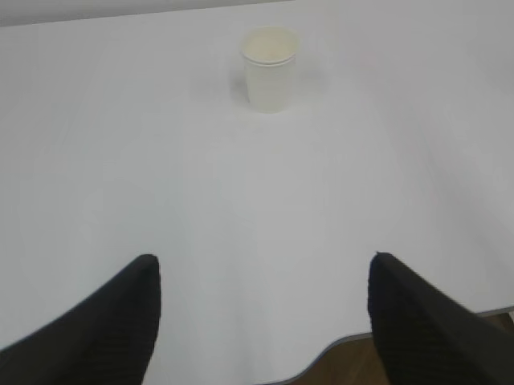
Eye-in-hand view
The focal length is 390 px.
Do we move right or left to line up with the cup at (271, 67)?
Right.
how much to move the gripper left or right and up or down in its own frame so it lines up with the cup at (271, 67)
1.1 centimetres to the right, then 3.3 centimetres up.
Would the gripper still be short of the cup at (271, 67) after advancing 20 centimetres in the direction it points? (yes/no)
Yes.
